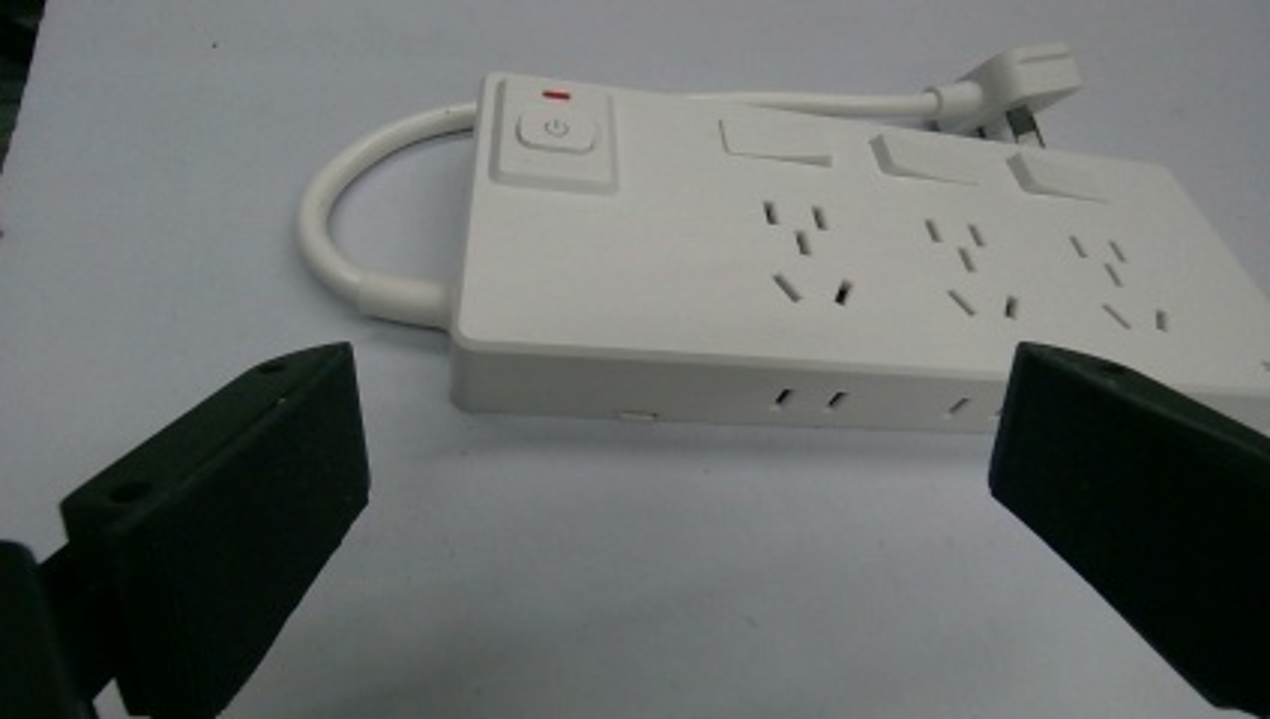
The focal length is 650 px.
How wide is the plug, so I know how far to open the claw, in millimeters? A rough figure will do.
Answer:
19 millimetres
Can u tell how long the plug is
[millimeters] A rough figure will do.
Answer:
49 millimetres
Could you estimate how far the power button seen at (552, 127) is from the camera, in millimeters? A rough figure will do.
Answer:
155 millimetres
